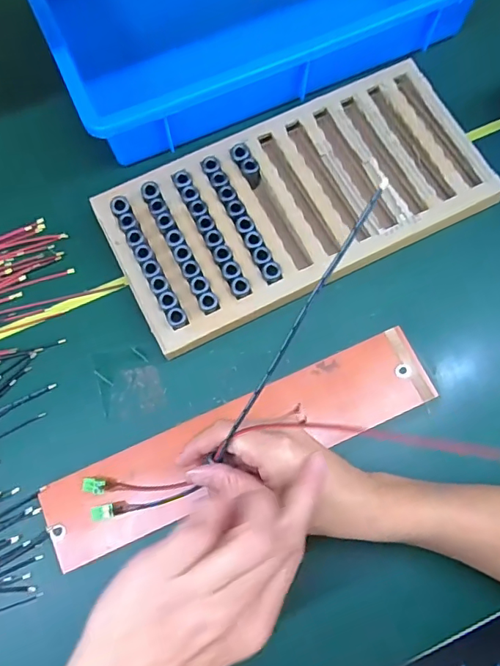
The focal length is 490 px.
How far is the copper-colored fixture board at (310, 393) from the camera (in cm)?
41.6
